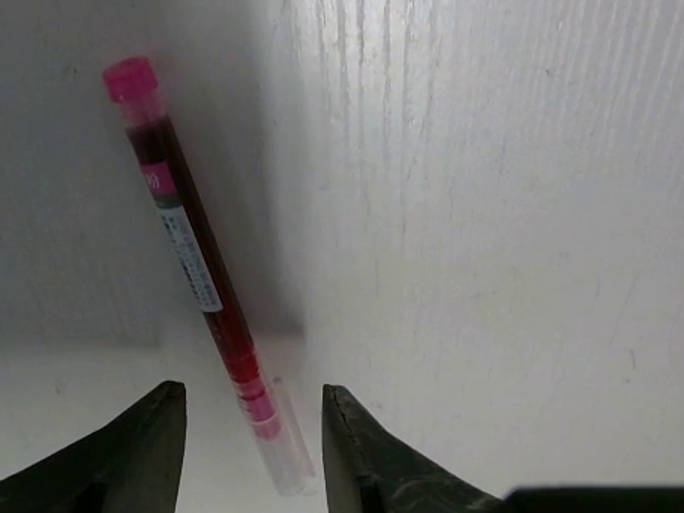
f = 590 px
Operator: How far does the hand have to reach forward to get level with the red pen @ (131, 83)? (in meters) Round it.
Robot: 0.03
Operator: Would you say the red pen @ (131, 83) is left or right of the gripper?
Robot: left
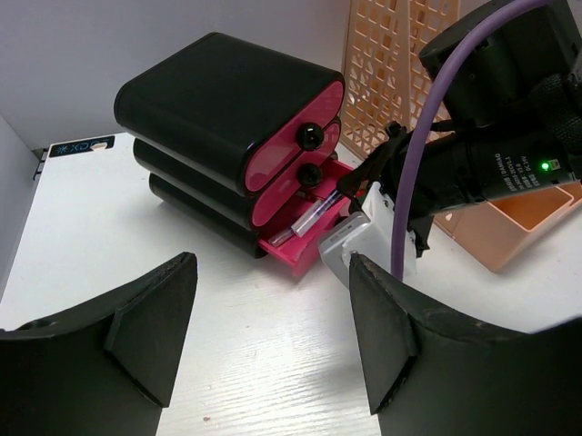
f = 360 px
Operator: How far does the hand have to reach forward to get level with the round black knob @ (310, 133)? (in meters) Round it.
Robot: 0.22
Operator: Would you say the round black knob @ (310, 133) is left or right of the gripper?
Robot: right
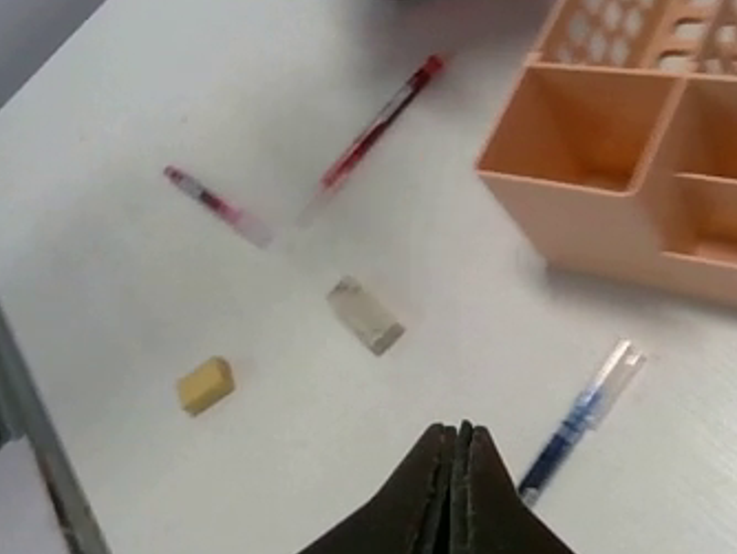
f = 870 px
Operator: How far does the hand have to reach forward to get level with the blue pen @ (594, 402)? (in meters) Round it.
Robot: 0.16
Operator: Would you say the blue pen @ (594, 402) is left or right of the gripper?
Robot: right
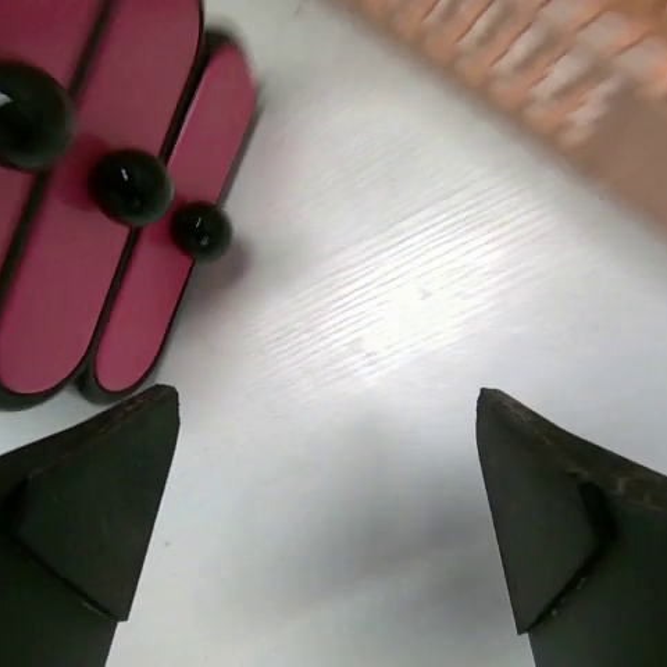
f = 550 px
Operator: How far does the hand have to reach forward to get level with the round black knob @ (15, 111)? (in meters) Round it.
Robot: 0.06
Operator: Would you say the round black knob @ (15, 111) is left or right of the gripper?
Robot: left
